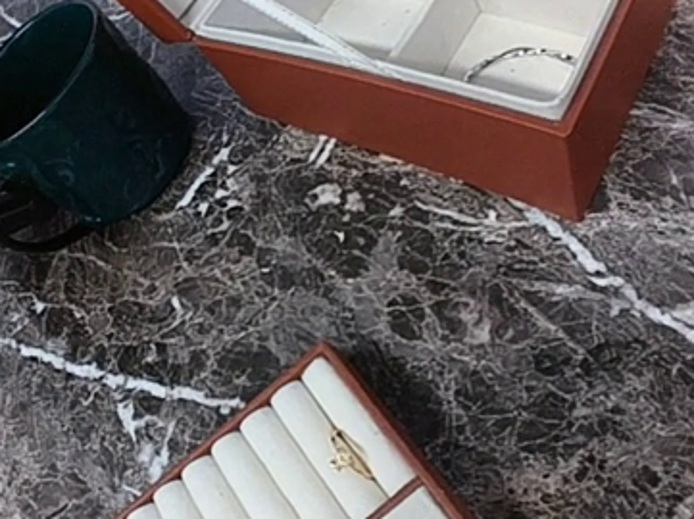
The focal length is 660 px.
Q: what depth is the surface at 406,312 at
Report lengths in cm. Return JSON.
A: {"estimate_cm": 25}
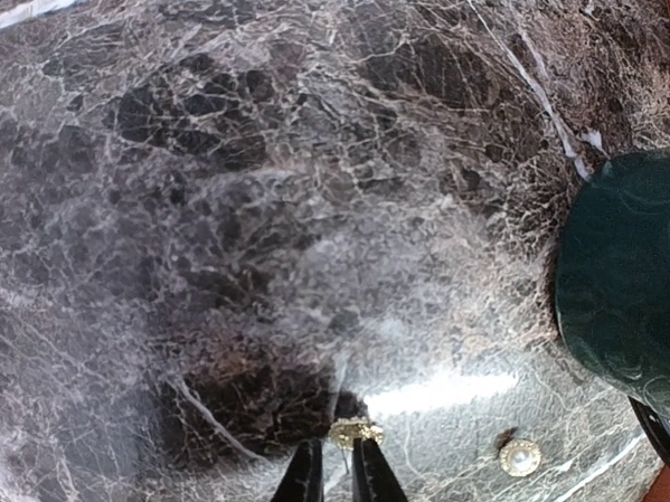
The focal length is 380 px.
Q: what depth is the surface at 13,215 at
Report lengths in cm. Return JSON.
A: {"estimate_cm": 8}
